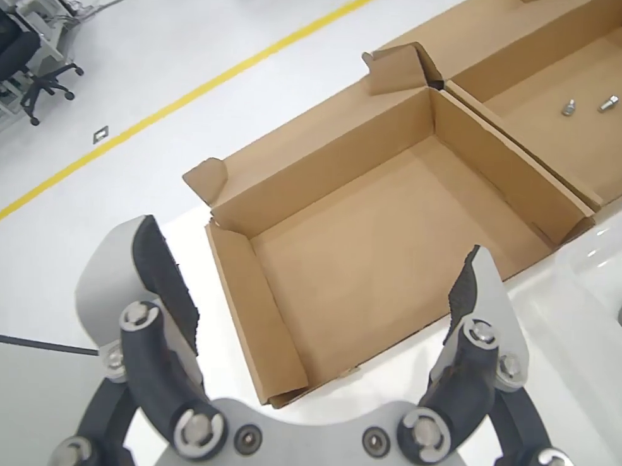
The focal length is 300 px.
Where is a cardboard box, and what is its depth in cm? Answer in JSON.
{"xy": [343, 229], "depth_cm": 37.8}
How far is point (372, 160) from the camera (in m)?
0.399
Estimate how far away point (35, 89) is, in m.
2.408
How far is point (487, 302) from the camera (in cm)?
9.3
